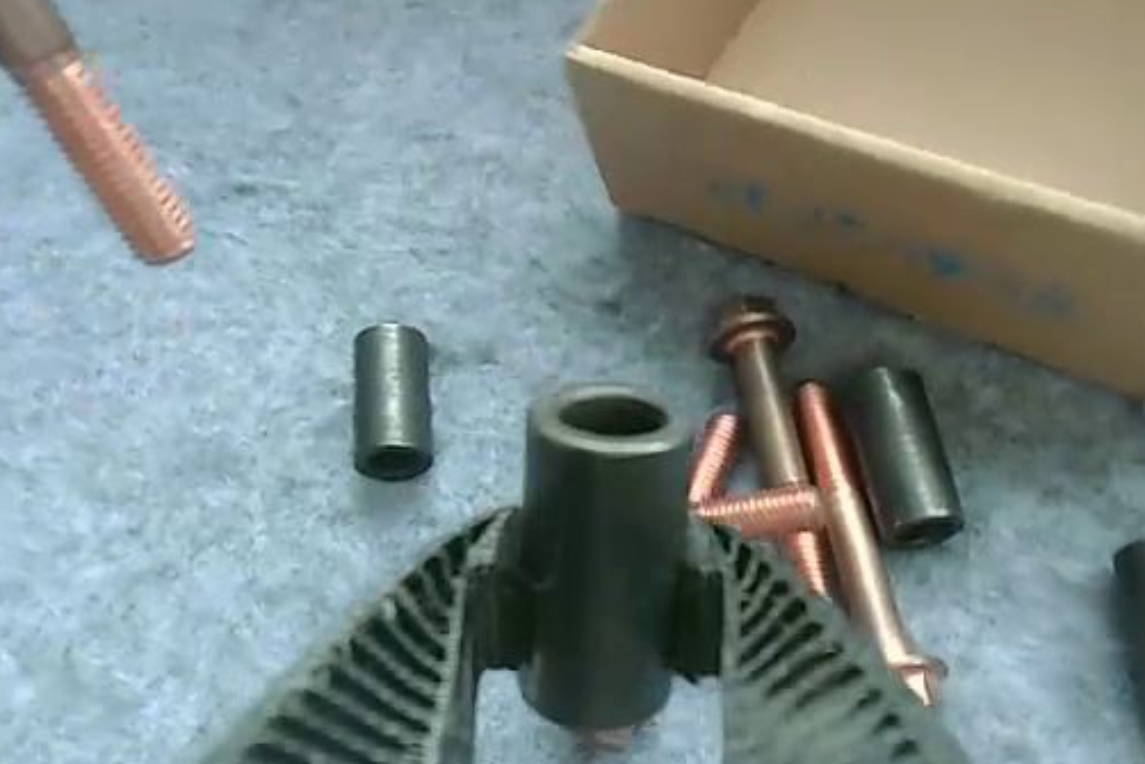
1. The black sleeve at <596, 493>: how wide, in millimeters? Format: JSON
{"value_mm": 17}
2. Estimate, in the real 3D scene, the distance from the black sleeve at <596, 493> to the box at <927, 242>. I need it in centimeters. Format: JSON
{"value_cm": 12.7}
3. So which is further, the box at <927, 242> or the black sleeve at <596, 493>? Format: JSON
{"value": "box"}
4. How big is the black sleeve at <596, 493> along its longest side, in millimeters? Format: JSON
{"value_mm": 39}
